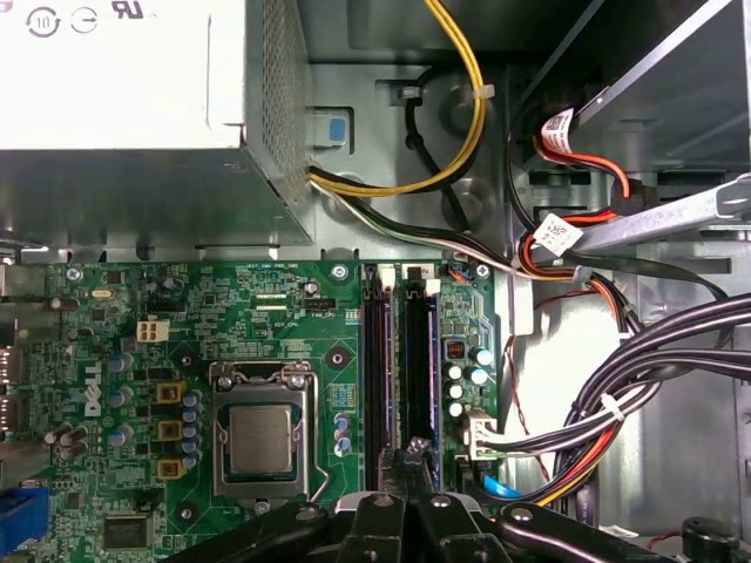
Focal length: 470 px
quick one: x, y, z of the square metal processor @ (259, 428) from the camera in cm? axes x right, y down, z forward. [-5.5, 6.8, 22.5]
